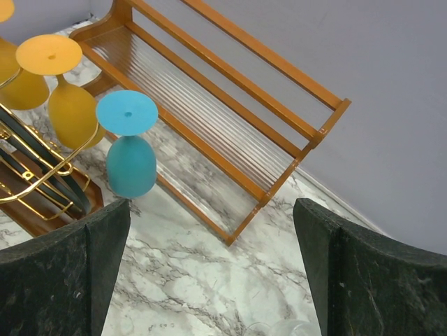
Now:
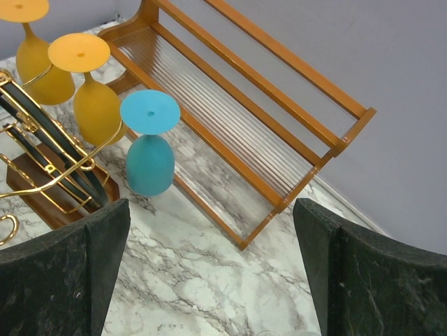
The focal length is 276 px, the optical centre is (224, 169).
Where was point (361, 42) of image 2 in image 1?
[334, 34]
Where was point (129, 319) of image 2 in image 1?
[119, 322]
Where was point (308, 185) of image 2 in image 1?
[291, 178]
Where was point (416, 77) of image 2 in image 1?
[387, 67]
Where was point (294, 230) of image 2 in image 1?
[279, 223]
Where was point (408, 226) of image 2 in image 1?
[388, 211]
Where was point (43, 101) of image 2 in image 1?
[15, 107]
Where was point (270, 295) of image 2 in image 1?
[259, 287]
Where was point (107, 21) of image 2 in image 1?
[79, 21]
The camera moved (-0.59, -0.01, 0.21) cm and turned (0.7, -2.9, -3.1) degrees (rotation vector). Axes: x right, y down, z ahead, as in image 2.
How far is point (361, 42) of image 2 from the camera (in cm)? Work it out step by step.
Same point in image 1: (334, 34)
Lens distortion: small
With the camera's turn undone = (334, 34) rotated by (-0.7, 2.9, 3.1) degrees = (357, 42)
Disparity in x = 357 - 361 = -4 px, too small to triangulate
Depth: about 46.7 cm
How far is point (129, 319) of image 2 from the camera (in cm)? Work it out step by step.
Same point in image 1: (119, 322)
Lens distortion: small
With the camera's turn undone = (119, 322) rotated by (-0.7, 2.9, 3.1) degrees = (126, 318)
Disparity in x = 126 - 129 = -3 px, too small to triangulate
Depth: about 45.6 cm
